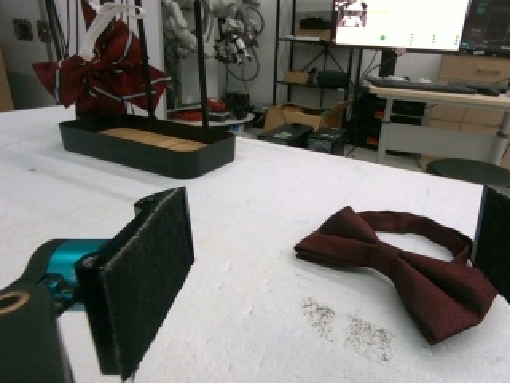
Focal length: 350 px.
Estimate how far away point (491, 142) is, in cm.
167.0
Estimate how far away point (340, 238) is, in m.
0.230
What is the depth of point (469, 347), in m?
0.173
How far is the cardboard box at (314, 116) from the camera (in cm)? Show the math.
Real span ~ 60.4 cm
Opposite edges: (266, 118), (341, 115)
Span in pixels = sqrt((341 - 266)**2 + (118 - 115)**2) = 75 px
Depth = focal length * real span / span in pixels = 350 * 60.4 / 75 = 281.9 cm
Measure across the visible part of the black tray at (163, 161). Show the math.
Real span ~ 19.9 cm
Opposite edges: (61, 129), (231, 160)
Span in pixels = sqrt((231 - 61)**2 + (160 - 129)**2) = 173 px
